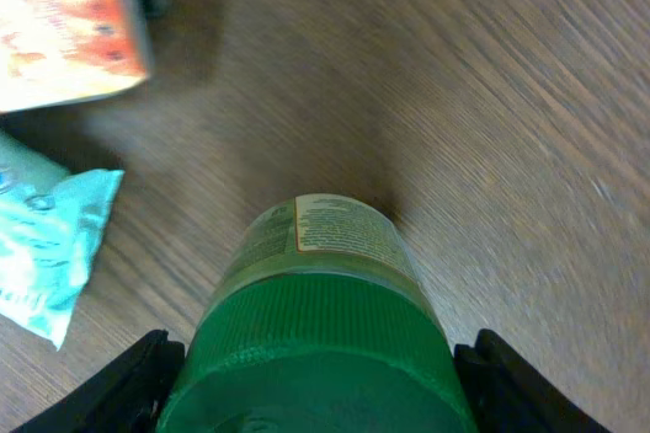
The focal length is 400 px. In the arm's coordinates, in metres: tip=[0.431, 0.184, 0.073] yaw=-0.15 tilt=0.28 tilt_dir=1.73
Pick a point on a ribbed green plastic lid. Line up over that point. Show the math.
Ribbed green plastic lid: at (320, 354)
Spot straight below the gripper: (298, 356)
Offset right in the image ≈ 0.006 m
Offset up in the image ≈ 0.015 m
Image right, in the arm's axes = (cos(yaw), sin(yaw)) = (cos(-0.15), sin(-0.15)) = (0.989, -0.149)
Image up, in the arm's axes = (-sin(yaw), cos(yaw)) = (0.149, 0.989)
Move = offset right × image right + offset up × image up = 0.006 × (0.989, -0.149) + 0.015 × (0.149, 0.989) = (0.008, 0.014) m
Goal = tip + move = (0.431, 0.184) + (0.008, 0.014) = (0.439, 0.198) m
Distance to move = √(0.008² + 0.014²) = 0.016 m
Lined up already (within 0.02 m)? 0.016 < 0.02, so yes
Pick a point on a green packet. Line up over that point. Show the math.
Green packet: at (9, 217)
Spot straight below the gripper: (298, 356)
Offset right in the image ≈ -0.111 m
Offset up in the image ≈ 0.024 m
Image right, in the arm's axes = (cos(yaw), sin(yaw)) = (cos(-0.15), sin(-0.15)) = (0.989, -0.149)
Image up, in the arm's axes = (-sin(yaw), cos(yaw)) = (0.149, 0.989)
Move = offset right × image right + offset up × image up = -0.111 × (0.989, -0.149) + 0.024 × (0.149, 0.989) = (-0.106, 0.040) m
Goal = tip + move = (0.431, 0.184) + (-0.106, 0.040) = (0.325, 0.224) m
Distance to move = √((-0.106)² + 0.040²) = 0.113 m
Lined up already (within 0.02 m)? 0.113 ≥ 0.02, so no
